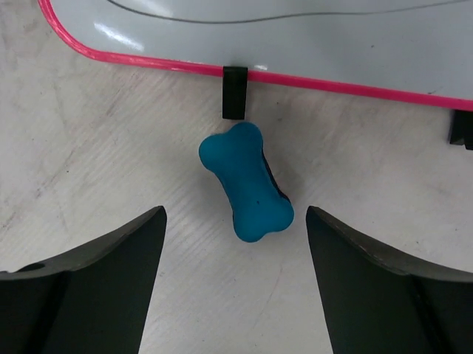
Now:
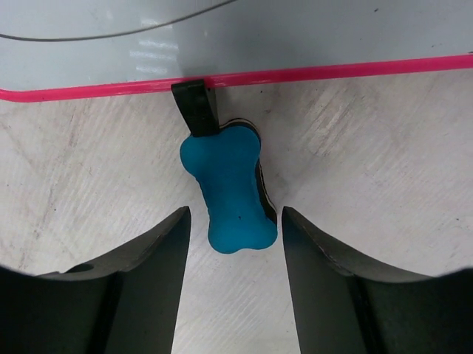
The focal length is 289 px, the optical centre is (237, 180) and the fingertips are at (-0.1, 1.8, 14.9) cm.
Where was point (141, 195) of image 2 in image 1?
[154, 172]
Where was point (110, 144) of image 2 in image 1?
[142, 120]
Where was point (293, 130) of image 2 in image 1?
[296, 139]
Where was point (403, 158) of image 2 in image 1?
[378, 179]
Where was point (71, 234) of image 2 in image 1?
[72, 200]
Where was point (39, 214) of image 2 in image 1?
[50, 173]
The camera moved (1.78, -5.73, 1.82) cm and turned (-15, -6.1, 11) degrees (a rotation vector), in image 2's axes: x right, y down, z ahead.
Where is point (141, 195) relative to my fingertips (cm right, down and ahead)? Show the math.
In image 1: (154, 172)
Lens distortion: small
With the camera's turn undone = (154, 172) rotated by (15, 6.1, -11) degrees = (177, 109)
Shift in y = 109 - 195 = -86 px
Pixels from centre = 109 - 180 = -71 px
Depth = (focal length * move down - pixels from centre * move ahead) / shift = (289 * (-5.73) - (-71) * 1.82) / (-86) = (-1655.97 - (-129.22)) / (-86) = -1526.75 / (-86) = 17.8 cm
Right of the camera = (x - centre x) * depth / focal length = (141 - 237) * 17.8 / 289 = -5.9 cm
Down from the camera = (y - centre y) * depth / focal length = (195 - 180) * 17.8 / 289 = 0.9 cm
Offset = (right, down, depth) - fingertips = (-5.9, 0.9, 17.8) - (-0.1, 1.8, 14.9) = (-5.8, -0.9, 2.9) cm
Between the fingers? no
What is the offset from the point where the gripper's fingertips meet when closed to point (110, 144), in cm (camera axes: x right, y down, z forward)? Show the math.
In image 1: (142, 120)
Lens distortion: small
With the camera's turn undone = (142, 120) rotated by (15, 6.1, -11) degrees = (151, 57)
Shift in y = 57 - 144 = -87 px
Pixels from centre = 57 - 180 = -123 px
Depth = (focal length * move down - pixels from centre * move ahead) / shift = (289 * (-5.73) - (-123) * 1.82) / (-87) = (-1655.97 - (-223.86)) / (-87) = -1432.11 / (-87) = 16.5 cm
Right of the camera = (x - centre x) * depth / focal length = (110 - 237) * 16.5 / 289 = -7.3 cm
Down from the camera = (y - centre y) * depth / focal length = (144 - 180) * 16.5 / 289 = -2.1 cm
Offset = (right, down, depth) - fingertips = (-7.3, -2.1, 16.5) - (-0.1, 1.8, 14.9) = (-7.2, -3.9, 1.6) cm
Between the fingers? no
